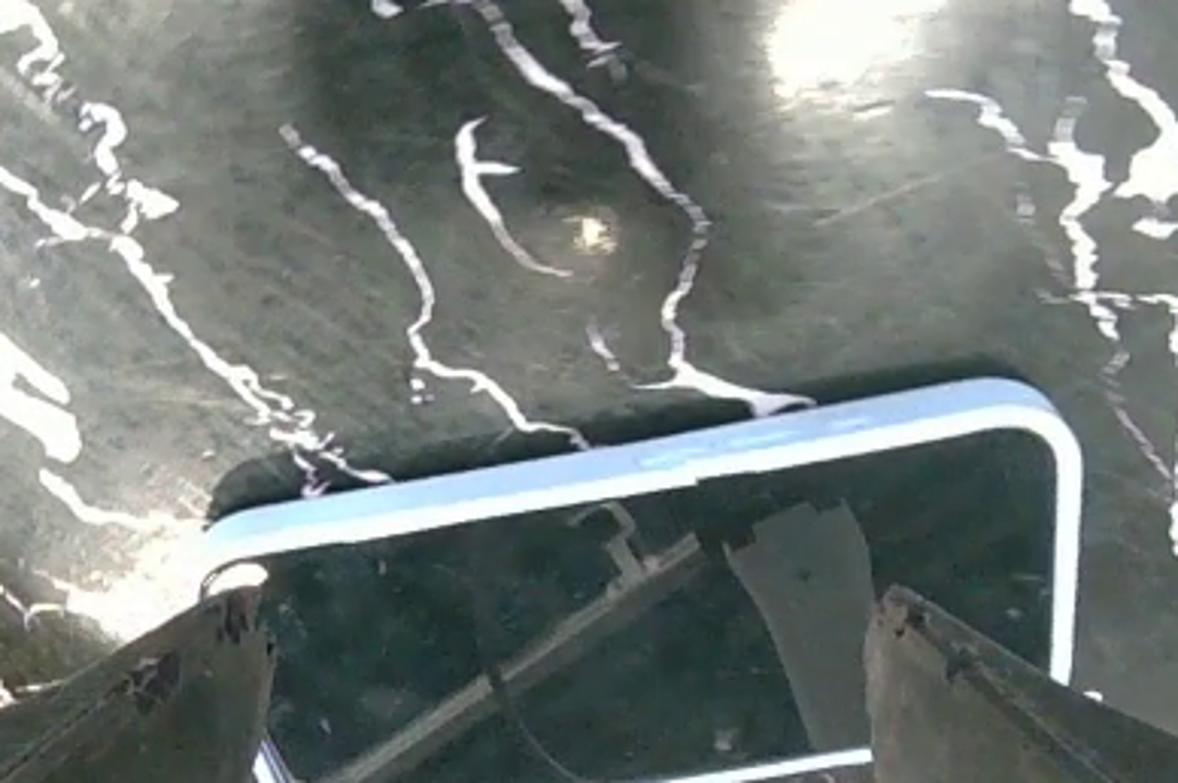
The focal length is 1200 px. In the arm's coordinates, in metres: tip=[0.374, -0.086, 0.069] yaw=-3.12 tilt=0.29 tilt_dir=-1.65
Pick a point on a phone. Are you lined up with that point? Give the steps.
Phone: at (611, 623)
Spot straight below the gripper: (556, 401)
Offset right in the image ≈ 0.009 m
Offset up in the image ≈ -0.042 m
Image right, in the arm's axes = (cos(yaw), sin(yaw)) = (cos(-3.12), sin(-3.12)) = (-1.000, -0.022)
Image up, in the arm's axes = (-sin(yaw), cos(yaw)) = (0.022, -1.000)
Move = offset right * image right + offset up * image up = 0.009 * (-1.000, -0.022) + (-0.042) * (0.022, -1.000) = (-0.010, 0.042) m
Target = tip + move = (0.374, -0.086) + (-0.010, 0.042) = (0.364, -0.044) m
Distance to move = sqrt((-0.010)^2 + 0.042^2) = 0.043 m
Lined up (within 0.02 m)? 0.043 >= 0.02, so no
